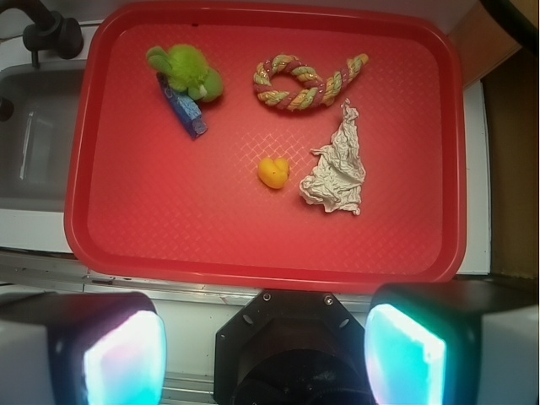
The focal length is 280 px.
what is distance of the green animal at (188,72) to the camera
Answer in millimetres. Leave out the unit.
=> 258
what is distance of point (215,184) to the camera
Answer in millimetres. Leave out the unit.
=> 296
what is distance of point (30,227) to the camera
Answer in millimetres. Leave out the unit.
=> 312
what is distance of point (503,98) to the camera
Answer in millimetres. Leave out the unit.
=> 271
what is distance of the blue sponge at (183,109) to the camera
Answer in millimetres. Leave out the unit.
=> 275
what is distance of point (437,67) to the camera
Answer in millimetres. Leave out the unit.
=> 297
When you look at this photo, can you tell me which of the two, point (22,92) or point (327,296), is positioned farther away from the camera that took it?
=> point (22,92)
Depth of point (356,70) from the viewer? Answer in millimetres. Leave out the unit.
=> 286
